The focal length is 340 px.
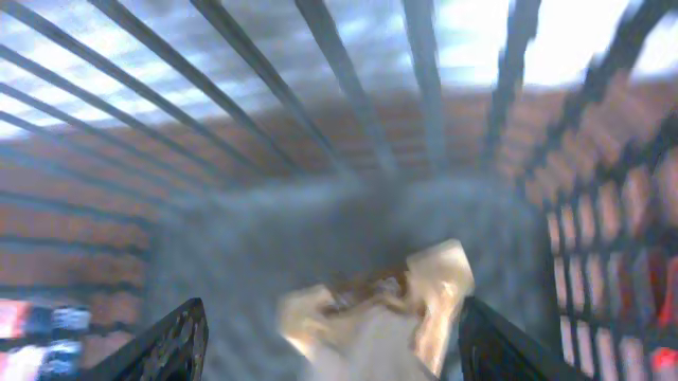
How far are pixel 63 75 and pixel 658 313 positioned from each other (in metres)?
0.284

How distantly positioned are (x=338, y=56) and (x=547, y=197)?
0.163 m

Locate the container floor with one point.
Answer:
(234, 254)

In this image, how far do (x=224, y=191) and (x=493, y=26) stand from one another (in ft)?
0.879

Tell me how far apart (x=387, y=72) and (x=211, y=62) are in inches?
3.29

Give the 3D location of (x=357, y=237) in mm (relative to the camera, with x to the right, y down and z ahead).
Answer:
(18, 40, 288)

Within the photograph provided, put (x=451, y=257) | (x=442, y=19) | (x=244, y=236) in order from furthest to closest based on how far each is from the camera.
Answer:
(x=244, y=236), (x=451, y=257), (x=442, y=19)

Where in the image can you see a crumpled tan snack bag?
(370, 307)

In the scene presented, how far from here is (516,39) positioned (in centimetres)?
13.0

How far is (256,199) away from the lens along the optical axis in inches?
12.70

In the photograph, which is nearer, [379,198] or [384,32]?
[384,32]

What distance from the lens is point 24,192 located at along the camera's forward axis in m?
0.254

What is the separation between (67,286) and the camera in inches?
11.15

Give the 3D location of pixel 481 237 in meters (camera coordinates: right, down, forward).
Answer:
(0.109, 0.036, 0.256)

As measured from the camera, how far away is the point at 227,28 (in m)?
0.139

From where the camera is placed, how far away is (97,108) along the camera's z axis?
0.205 m

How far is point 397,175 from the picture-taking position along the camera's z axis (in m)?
0.287

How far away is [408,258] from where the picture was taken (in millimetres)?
271

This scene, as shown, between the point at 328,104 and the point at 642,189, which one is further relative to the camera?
the point at 328,104
